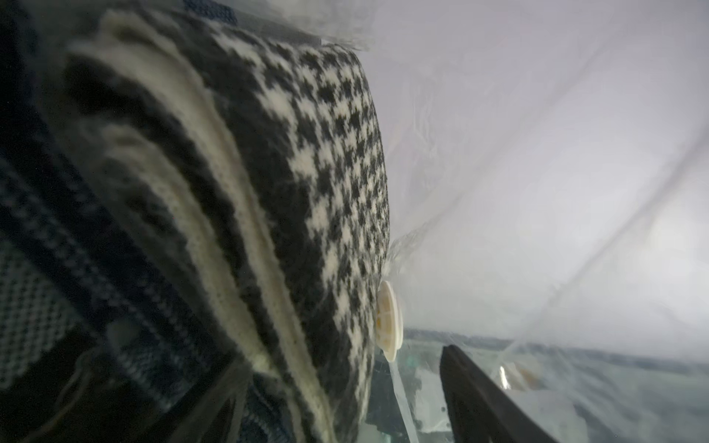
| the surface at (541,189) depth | 0.47 m |
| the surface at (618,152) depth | 0.42 m |
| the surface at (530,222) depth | 0.50 m |
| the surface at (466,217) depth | 0.53 m |
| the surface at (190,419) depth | 0.06 m |
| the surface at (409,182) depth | 0.53 m |
